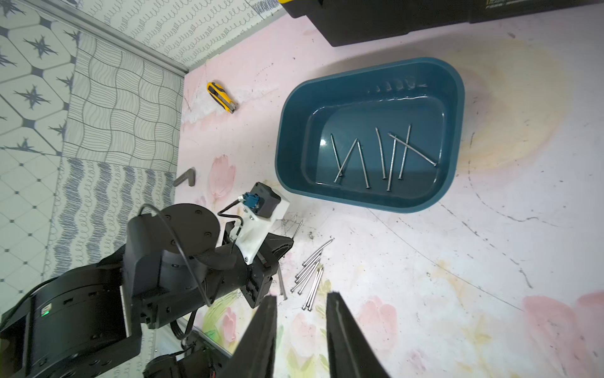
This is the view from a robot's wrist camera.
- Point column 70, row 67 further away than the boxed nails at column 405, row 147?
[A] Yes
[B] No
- A
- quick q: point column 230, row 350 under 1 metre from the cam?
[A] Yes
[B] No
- A
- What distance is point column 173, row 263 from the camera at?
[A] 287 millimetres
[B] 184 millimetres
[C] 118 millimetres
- B
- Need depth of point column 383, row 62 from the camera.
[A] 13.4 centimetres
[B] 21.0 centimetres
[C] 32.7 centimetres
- C
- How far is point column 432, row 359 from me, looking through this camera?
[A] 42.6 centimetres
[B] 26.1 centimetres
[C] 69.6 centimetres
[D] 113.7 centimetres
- B
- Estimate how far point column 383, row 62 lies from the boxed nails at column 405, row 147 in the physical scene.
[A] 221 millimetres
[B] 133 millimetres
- B
